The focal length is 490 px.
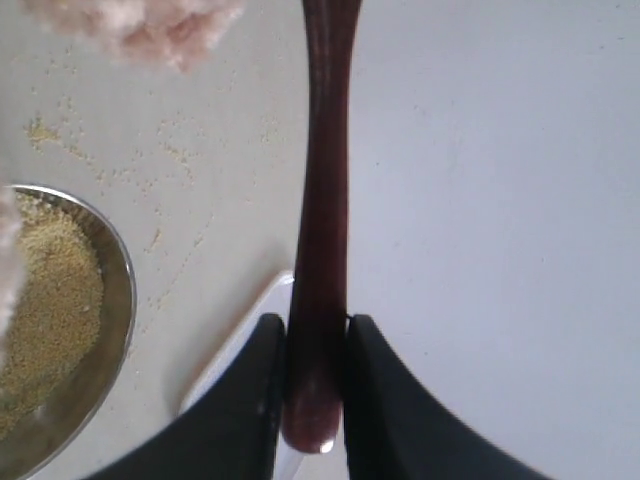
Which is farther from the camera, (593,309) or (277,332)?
(593,309)

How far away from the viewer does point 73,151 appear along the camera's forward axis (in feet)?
0.968

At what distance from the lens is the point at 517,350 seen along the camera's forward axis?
21.77 inches

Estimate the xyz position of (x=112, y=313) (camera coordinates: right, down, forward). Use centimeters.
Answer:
(-11.3, 5.2, 27.2)

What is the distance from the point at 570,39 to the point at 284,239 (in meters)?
0.317

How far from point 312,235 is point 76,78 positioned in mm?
242

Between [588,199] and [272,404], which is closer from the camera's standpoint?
[272,404]

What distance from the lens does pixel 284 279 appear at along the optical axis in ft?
1.693

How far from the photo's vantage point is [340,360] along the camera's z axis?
0.110 metres

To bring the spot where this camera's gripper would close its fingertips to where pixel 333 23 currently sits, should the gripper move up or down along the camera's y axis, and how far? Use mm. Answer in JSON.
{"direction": "up", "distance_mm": 75}

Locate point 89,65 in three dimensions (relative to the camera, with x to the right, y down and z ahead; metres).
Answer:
(-0.136, -0.092, 0.296)

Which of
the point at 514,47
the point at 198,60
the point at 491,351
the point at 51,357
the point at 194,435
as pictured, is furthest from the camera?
the point at 491,351

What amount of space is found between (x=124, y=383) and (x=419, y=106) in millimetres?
361

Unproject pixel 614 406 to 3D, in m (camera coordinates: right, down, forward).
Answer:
(0.311, 0.196, 0.522)

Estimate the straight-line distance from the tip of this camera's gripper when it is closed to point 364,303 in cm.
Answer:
53.2

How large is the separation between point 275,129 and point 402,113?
13.3cm

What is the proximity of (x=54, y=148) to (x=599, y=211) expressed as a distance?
0.439m

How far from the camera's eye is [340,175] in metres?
0.112

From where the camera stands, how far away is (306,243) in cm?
11.2

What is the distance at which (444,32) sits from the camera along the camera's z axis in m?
0.454

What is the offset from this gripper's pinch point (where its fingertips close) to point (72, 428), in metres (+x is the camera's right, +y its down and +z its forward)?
(-0.122, 0.073, 0.129)

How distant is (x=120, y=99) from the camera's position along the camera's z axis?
1.046ft

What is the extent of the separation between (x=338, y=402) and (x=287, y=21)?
1.399ft

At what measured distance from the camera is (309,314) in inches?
4.33

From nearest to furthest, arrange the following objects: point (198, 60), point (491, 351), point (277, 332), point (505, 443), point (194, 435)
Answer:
1. point (194, 435)
2. point (277, 332)
3. point (198, 60)
4. point (491, 351)
5. point (505, 443)

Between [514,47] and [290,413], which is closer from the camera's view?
[290,413]

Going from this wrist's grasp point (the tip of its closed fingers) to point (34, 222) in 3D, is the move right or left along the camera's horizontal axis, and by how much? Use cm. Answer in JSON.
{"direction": "left", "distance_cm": 13.1}
